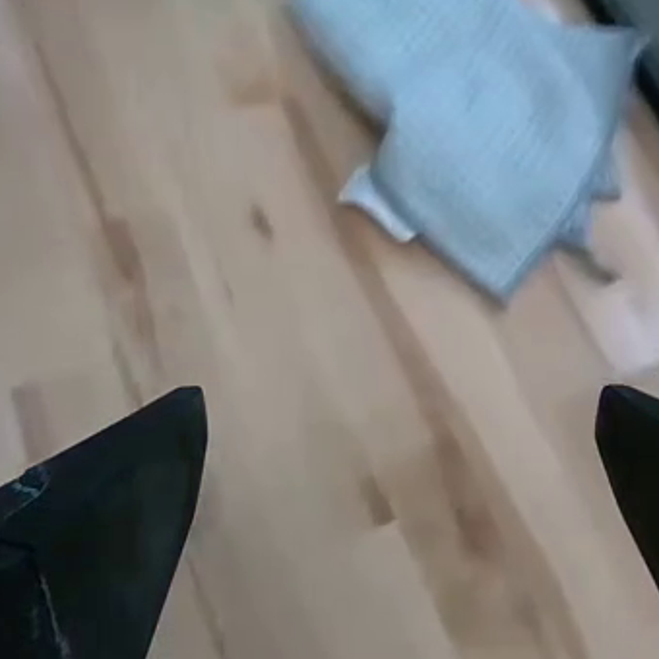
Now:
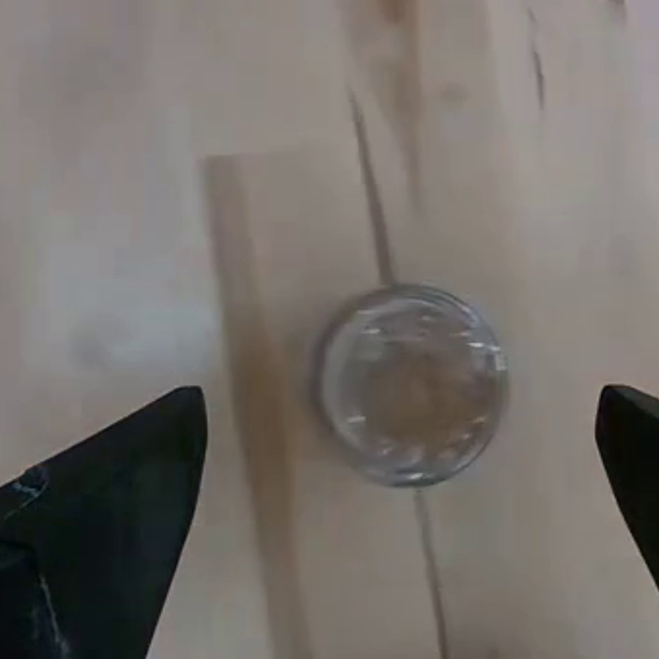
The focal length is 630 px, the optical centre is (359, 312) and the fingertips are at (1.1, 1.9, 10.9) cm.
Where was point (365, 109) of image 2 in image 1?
[118, 334]
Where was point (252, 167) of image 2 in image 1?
[49, 387]
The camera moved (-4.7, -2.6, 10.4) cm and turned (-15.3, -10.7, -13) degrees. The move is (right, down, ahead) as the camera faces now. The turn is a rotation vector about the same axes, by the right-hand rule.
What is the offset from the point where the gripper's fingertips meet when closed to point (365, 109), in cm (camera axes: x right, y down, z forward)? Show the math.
Same point in image 1: (118, 334)
Lens distortion: small
Corrected for the turn = (118, 334) rotated by (15.3, 10.7, 13) degrees = (259, 126)
Parallax in x = 259 − 365 = -106 px
Pixels from centre = 259 − 359 = -100 px
Depth = (focal length × move right − pixels from centre × move ahead) ÷ parallax = (630 × (-4.7) − (-100) × 10.4) ÷ (-106) = (-2961 − (-1040)) ÷ (-106) = -1921 ÷ (-106) = 18.1 cm
Right of the camera = (x − centre x) × depth ÷ focal length = (365 − 359) × 18.1 ÷ 630 = 0.2 cm
Down from the camera = (y − centre y) × depth ÷ focal length = (109 − 312) × 18.1 ÷ 630 = -5.8 cm
From the fingertips = (right, down, depth) − fingertips = (0.2, -5.8, 18.1) − (1.1, 1.9, 10.9) = (-0.9, -7.7, 7.2) cm
Would closing now pinch that exact spot? no
